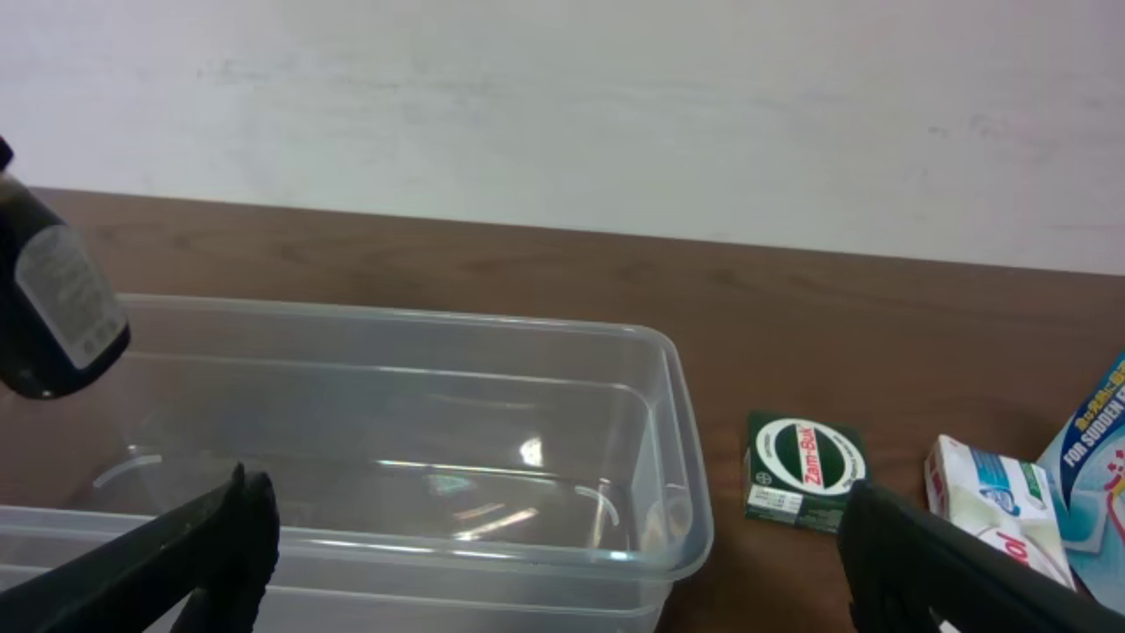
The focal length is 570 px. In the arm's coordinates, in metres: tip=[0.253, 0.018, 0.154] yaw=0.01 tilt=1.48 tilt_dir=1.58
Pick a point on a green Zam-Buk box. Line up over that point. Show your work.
Green Zam-Buk box: at (805, 459)
Spot straight below the gripper: below the picture
Offset right in the picture ~ 0.129 m
Offset up in the picture ~ 0.159 m
Picture right, in the arm's axes = (cos(yaw), sin(yaw)) = (cos(0.01), sin(0.01)) = (1.000, 0.010)
Picture up, in the arm's axes = (-sin(yaw), cos(yaw)) = (-0.010, 1.000)
Move = offset right * picture right + offset up * picture up = 0.129 * (1.000, 0.010) + 0.159 * (-0.010, 1.000) = (0.127, 0.160) m
Target = tip + move = (0.253, 0.018) + (0.127, 0.160) = (0.380, 0.178) m
Distance to move = sqrt(0.127**2 + 0.160**2) = 0.204 m
Lined up to begin with (within 0.02 m)? 0.204 >= 0.02, so no
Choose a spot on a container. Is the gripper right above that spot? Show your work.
Container: at (475, 442)
Spot straight below the gripper: below the picture
Offset right in the picture ~ -0.047 m
Offset up in the picture ~ 0.167 m
Picture right, in the arm's axes = (cos(yaw), sin(yaw)) = (cos(0.01), sin(0.01)) = (1.000, 0.010)
Picture up, in the arm's axes = (-sin(yaw), cos(yaw)) = (-0.010, 1.000)
Move = offset right * picture right + offset up * picture up = -0.047 * (1.000, 0.010) + 0.167 * (-0.010, 1.000) = (-0.049, 0.167) m
Target = tip + move = (0.253, 0.018) + (-0.049, 0.167) = (0.204, 0.185) m
Distance to move = sqrt((-0.049)**2 + 0.167**2) = 0.174 m
Lined up (within 0.02 m)? 0.174 >= 0.02, so no
